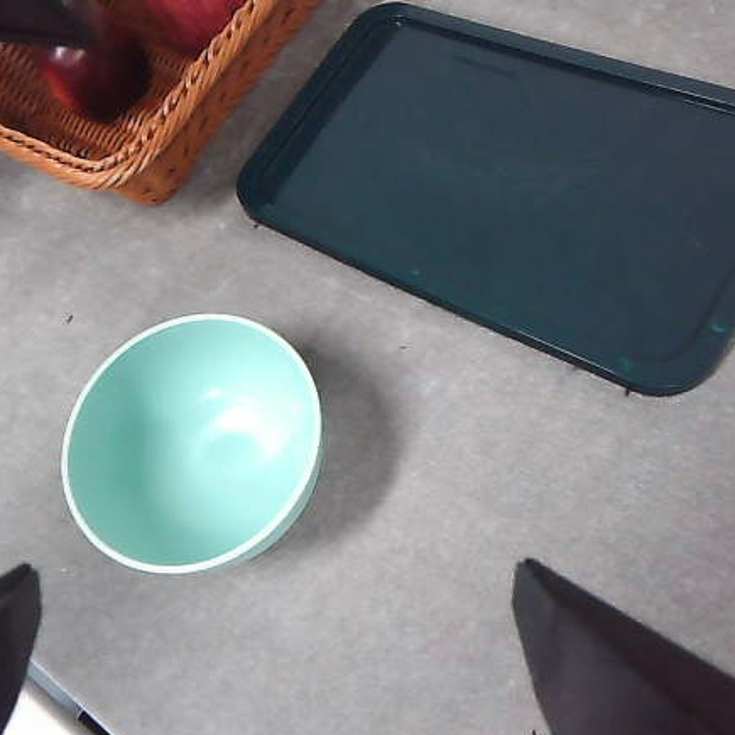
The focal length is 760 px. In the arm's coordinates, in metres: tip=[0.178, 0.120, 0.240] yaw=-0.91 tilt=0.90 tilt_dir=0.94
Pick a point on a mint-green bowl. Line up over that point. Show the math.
Mint-green bowl: at (190, 457)
Spot straight below the gripper: (449, 718)
Gap right in the image ≈ -0.116 m
Gap up in the image ≈ 0.123 m
Image right, in the arm's axes = (cos(yaw), sin(yaw)) = (cos(-0.91), sin(-0.91)) = (0.614, -0.790)
Image up, in the arm's axes = (-sin(yaw), cos(yaw)) = (0.790, 0.614)
Move = gap right × image right + gap up × image up = -0.116 × (0.614, -0.790) + 0.123 × (0.790, 0.614) = (0.026, 0.167) m
Target = tip + move = (0.178, 0.120) + (0.026, 0.167) = (0.204, 0.287) m
Length of the move = √(0.026² + 0.167²) = 0.169 m
Lined up before moving (within 0.02 m)? 0.169 ≥ 0.02, so no
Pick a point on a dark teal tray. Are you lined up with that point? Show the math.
Dark teal tray: at (595, 206)
Spot straight below the gripper: (449, 718)
Gap right in the image ≈ 0.095 m
Gap up in the image ≈ 0.229 m
Image right, in the arm's axes = (cos(yaw), sin(yaw)) = (cos(-0.91), sin(-0.91)) = (0.614, -0.790)
Image up, in the arm's axes = (-sin(yaw), cos(yaw)) = (0.790, 0.614)
Move = gap right × image right + gap up × image up = 0.095 × (0.614, -0.790) + 0.229 × (0.790, 0.614) = (0.239, 0.066) m
Target = tip + move = (0.178, 0.120) + (0.239, 0.066) = (0.417, 0.186) m
Length of the move = √(0.239² + 0.066²) = 0.248 m
Lined up (within 0.02 m)? 0.248 ≥ 0.02, so no
